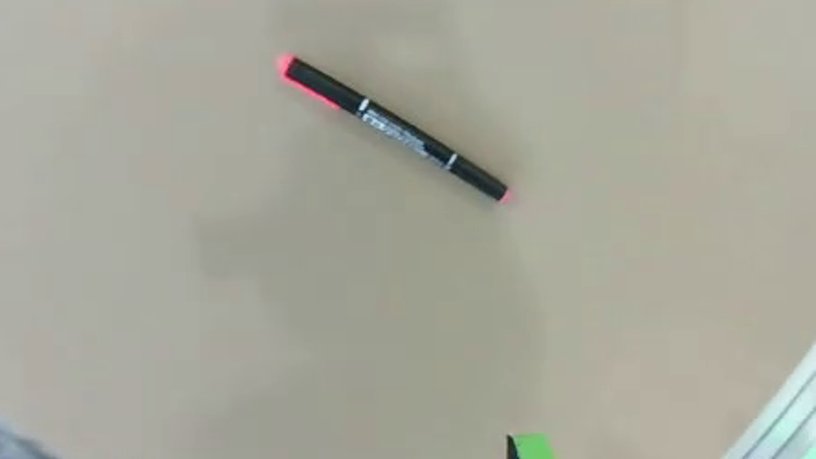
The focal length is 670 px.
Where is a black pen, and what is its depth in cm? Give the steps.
Position in the image: (294, 70)
Endpoints: (280, 62), (510, 195)
Apparent span = √((510 − 280)² + (195 − 62)²) = 266 px
Physical span ≈ 13.4 cm
Distance = focal length × physical span / apparent span = 670 × 13.4 / 266 = 33.8 cm
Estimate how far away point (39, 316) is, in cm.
39.9
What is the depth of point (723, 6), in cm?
28.2
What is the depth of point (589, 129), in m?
0.316
